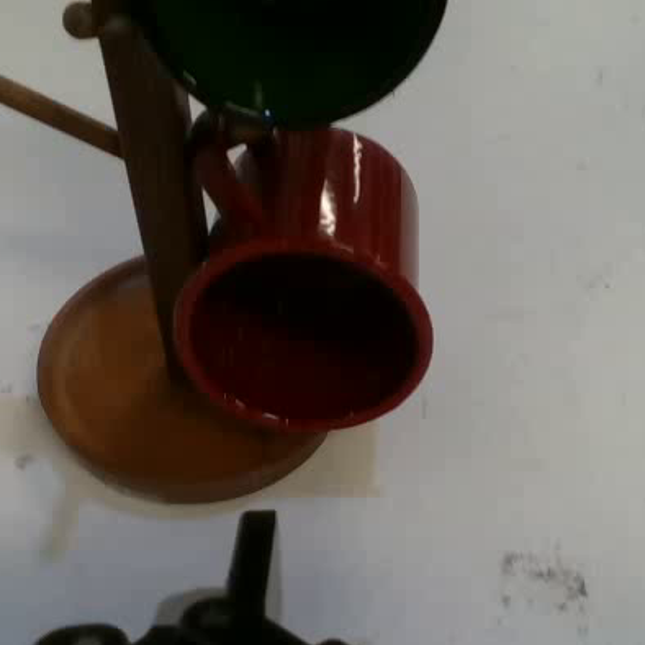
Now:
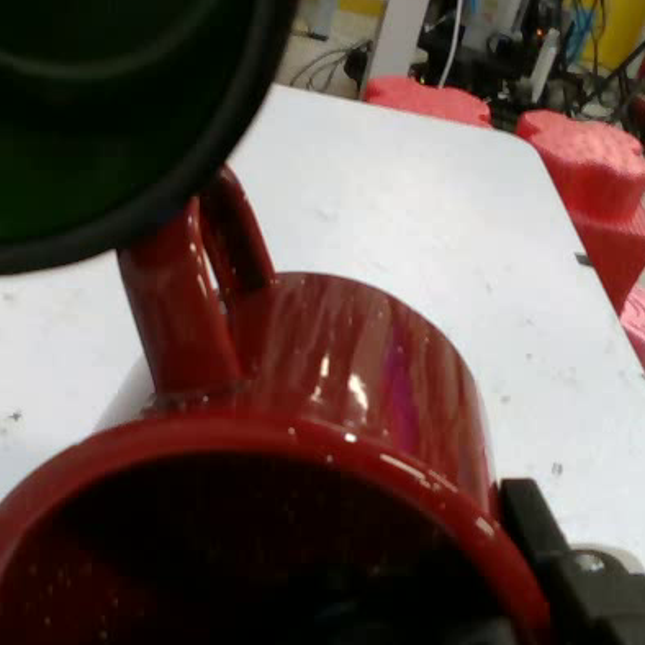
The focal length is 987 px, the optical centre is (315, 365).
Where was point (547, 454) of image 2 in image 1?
out of view
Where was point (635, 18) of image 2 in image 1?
out of view
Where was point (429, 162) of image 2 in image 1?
out of view
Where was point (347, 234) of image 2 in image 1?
out of view
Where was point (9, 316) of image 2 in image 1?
hidden
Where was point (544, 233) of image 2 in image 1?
out of view
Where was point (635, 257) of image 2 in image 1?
out of view
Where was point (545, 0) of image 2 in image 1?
out of view
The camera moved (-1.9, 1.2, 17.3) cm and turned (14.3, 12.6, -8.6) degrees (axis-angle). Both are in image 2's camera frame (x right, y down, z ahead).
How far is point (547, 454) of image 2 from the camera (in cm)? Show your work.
Same point in image 1: out of view, so can't triangulate
Depth by eye ≈ 44.6 cm
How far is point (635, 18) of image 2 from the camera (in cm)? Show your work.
Same point in image 1: out of view, so can't triangulate
Depth by eye ≈ 279.2 cm
